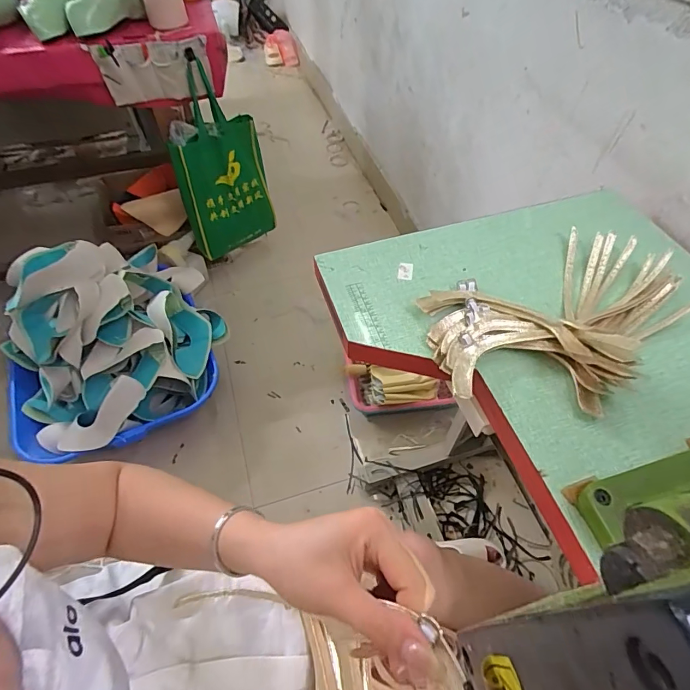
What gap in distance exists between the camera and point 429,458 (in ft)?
3.740

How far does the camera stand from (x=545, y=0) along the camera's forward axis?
0.813 m

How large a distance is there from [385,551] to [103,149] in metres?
2.453

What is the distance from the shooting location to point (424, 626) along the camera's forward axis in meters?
0.220

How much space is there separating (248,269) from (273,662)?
1352 mm

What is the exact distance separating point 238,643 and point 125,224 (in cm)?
147.7

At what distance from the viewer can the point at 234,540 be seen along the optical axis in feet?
0.959

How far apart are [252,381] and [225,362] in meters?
0.106

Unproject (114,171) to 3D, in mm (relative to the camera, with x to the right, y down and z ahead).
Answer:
(-1043, -787, 1898)

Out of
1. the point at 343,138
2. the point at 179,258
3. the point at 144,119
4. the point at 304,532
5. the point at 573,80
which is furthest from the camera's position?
the point at 343,138

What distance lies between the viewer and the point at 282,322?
148.8cm

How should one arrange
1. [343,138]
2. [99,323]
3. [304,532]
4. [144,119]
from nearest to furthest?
[304,532], [99,323], [144,119], [343,138]

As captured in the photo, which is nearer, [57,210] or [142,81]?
[142,81]

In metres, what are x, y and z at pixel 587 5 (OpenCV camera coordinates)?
(0.428, -0.600, 0.742)

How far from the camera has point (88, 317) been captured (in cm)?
103.7

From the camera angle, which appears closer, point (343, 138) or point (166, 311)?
point (166, 311)

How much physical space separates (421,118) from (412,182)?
0.224 m

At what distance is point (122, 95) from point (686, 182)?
130.7cm

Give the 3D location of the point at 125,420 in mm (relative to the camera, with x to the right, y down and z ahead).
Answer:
(-553, 189, 1058)

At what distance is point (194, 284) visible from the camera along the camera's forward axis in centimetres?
131.9

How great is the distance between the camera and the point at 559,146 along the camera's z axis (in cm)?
86.4

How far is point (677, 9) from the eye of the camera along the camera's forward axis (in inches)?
23.91

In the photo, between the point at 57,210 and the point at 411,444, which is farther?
the point at 57,210
